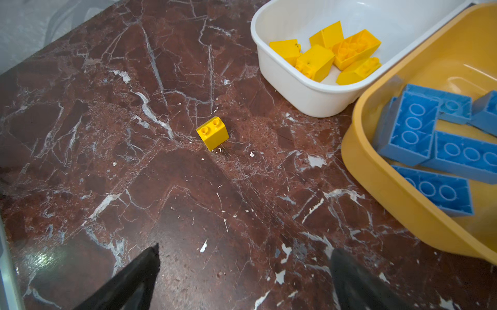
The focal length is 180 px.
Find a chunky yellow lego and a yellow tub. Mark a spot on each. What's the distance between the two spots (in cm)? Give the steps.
Chunky yellow lego: pixel (213, 132), depth ≈ 20.8 cm
Yellow tub: pixel (440, 69), depth ≈ 23.0 cm
Offset across the image ≈ 30.6 cm
Depth offset = 23.0 − 20.8 = 2.2 cm
Total distance = √(offset across the image² + depth offset²) = √(30.6² + 2.2²) = 30.7 cm
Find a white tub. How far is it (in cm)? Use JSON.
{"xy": [401, 22], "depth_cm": 26.6}
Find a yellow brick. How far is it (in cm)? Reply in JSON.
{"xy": [328, 37], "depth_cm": 24.8}
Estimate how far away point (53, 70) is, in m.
0.336
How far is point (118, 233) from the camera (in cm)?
20.6
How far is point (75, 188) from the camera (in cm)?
23.5
